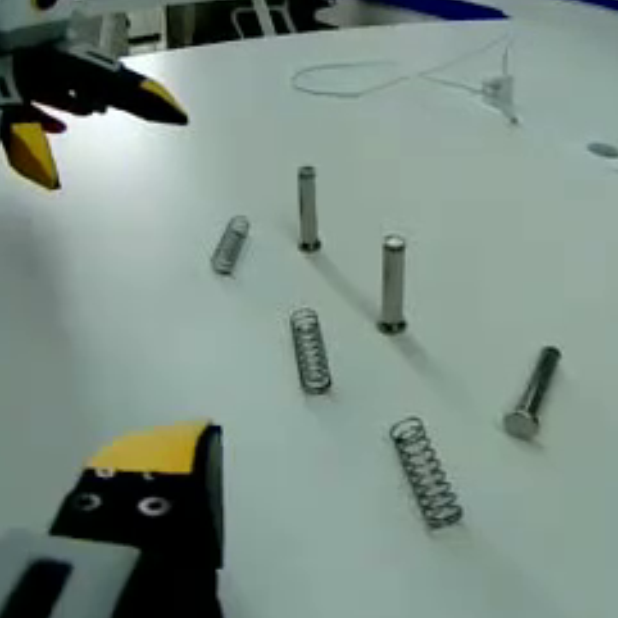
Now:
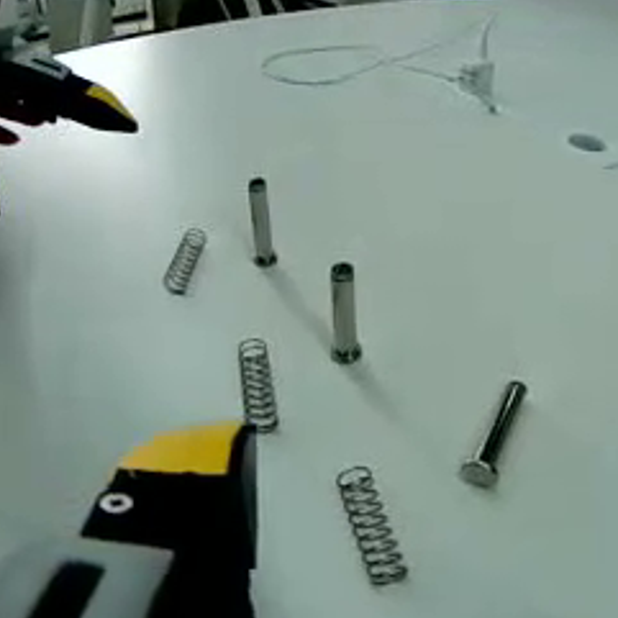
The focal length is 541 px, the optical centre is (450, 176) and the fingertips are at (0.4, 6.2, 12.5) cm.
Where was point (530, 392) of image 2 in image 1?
[562, 358]
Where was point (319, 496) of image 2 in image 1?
[373, 449]
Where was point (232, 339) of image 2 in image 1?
[282, 312]
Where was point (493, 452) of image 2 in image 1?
[534, 405]
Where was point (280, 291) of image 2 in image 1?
[324, 273]
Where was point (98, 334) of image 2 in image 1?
[145, 309]
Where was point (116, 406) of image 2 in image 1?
[163, 376]
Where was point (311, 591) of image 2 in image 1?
[361, 539]
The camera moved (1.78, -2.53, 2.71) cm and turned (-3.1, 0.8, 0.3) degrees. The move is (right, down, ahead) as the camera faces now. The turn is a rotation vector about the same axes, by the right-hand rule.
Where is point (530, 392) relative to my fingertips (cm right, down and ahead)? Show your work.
Same point in image 1: (562, 358)
Lens distortion: large, but it mostly cancels out here
Corrected for the turn = (562, 358) rotated by (3.1, -0.8, -0.3) degrees = (553, 325)
Disparity in y = 325 − 392 = -67 px
Pixels from centre = 325 − 176 = 149 px
Depth = (focal length × move down − pixels from centre × move ahead) / disparity = (541 × (-2.53) − 149 × 2.71) / (-67) = (-1368.73 − 403.79) / (-67) = -1772.52 / (-67) = 26.5 cm
Right of the camera ≈ 4.2 cm
Down from the camera ≈ 11.3 cm
Offset = (right, down, depth) − fingertips = (4.2, 11.3, 26.5) − (0.4, 6.2, 12.5) = (3.8, 5.1, 14.0) cm
Is that point where the fingertips would close? no
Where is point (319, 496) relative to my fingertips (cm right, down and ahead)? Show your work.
Same point in image 1: (373, 449)
Lens distortion: too large to triangulate
Estimated depth ≈ 19.6 cm
Right of the camera ≈ -5.6 cm
Down from the camera ≈ 13.6 cm
Offset = (right, down, depth) − fingertips = (-5.6, 13.6, 19.6) − (0.4, 6.2, 12.5) = (-6.0, 7.4, 7.1) cm
Is that point where the fingertips would close? no
